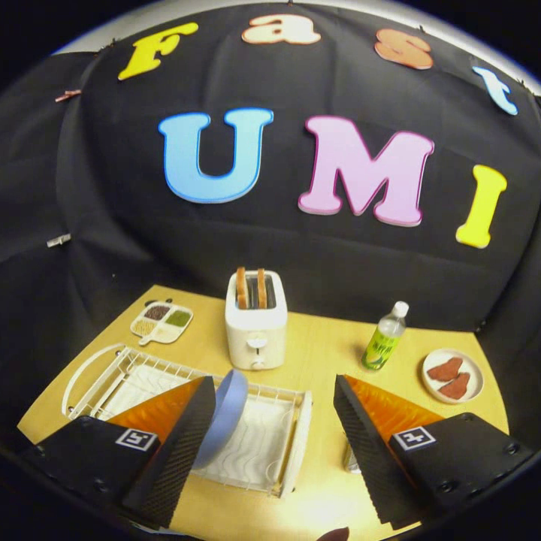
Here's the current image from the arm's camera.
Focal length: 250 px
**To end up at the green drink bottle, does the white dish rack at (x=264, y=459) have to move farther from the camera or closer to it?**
farther

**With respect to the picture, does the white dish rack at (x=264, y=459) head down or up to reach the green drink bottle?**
up

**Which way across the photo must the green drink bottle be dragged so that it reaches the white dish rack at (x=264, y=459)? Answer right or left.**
left

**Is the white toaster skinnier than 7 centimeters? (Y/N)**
N

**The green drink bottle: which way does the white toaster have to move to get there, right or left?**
right

